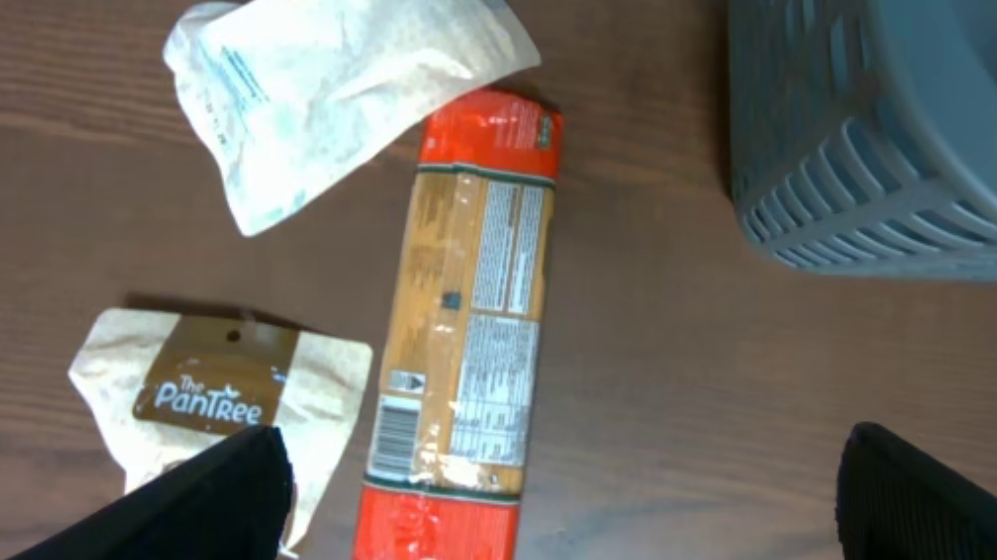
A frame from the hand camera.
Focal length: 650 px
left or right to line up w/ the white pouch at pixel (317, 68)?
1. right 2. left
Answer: 2.
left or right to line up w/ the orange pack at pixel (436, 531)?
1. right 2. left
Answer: 2.
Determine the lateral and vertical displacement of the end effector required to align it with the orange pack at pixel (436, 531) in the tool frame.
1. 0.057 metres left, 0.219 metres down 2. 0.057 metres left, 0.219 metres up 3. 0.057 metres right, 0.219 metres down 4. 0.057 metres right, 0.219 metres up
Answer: 1.
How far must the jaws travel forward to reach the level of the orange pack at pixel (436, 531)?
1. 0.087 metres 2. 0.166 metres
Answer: 2.
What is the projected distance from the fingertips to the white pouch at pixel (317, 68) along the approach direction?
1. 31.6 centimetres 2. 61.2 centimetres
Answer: 1.
